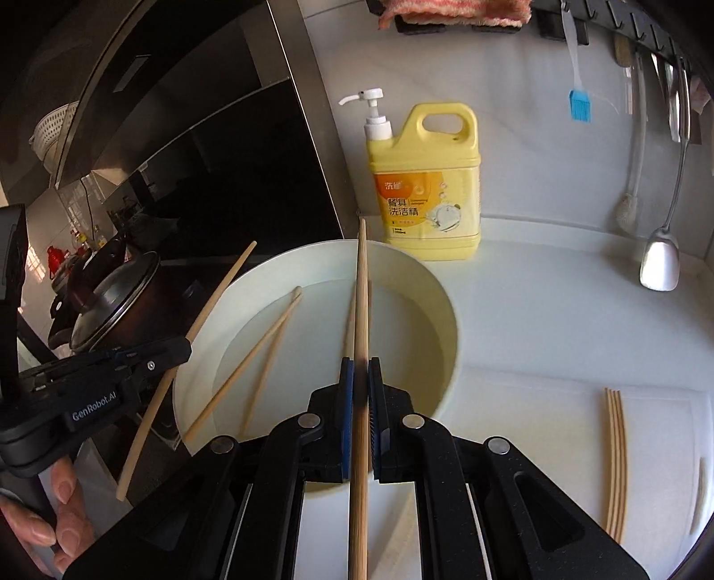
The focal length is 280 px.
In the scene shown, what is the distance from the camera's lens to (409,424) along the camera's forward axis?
73 millimetres

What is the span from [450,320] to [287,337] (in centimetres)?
18.6

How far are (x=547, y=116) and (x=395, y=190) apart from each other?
24.8 centimetres

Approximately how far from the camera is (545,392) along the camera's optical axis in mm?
206

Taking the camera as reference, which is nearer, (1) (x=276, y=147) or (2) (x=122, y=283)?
(2) (x=122, y=283)

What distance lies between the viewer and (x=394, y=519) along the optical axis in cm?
17.1

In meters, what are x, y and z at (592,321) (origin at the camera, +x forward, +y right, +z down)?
(0.245, 0.287, 0.021)

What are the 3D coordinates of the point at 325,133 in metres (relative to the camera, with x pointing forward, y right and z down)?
(0.331, -0.047, -0.241)

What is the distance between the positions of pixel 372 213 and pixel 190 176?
0.356 m

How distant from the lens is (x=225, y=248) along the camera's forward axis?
0.533m

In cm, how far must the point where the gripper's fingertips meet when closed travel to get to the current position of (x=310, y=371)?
15.8

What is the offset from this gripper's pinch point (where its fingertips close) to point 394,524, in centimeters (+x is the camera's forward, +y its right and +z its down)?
(3.9, 2.8, 14.1)

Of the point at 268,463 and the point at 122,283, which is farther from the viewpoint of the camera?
the point at 122,283

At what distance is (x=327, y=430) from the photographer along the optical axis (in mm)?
74

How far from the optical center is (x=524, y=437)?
18.5 centimetres

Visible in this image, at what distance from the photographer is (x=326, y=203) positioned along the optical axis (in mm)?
377

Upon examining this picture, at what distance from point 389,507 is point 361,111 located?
47.2 centimetres

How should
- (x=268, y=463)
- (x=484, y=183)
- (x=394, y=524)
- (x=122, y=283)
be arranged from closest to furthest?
(x=268, y=463)
(x=394, y=524)
(x=122, y=283)
(x=484, y=183)

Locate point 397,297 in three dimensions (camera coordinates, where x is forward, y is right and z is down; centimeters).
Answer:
(31.9, 4.6, -0.8)

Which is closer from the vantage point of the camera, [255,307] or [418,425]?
[418,425]

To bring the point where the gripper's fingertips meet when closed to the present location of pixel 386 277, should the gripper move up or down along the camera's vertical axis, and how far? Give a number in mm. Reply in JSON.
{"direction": "up", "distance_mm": 69}

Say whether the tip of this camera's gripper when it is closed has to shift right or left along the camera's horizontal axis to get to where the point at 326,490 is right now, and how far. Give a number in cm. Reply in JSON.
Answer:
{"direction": "left", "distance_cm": 2.1}

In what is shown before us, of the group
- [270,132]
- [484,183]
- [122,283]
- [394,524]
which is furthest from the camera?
[484,183]

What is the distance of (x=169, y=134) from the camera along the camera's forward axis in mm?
345

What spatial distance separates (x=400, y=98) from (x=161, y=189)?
525 millimetres

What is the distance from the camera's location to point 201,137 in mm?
336

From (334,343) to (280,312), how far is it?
0.100 meters
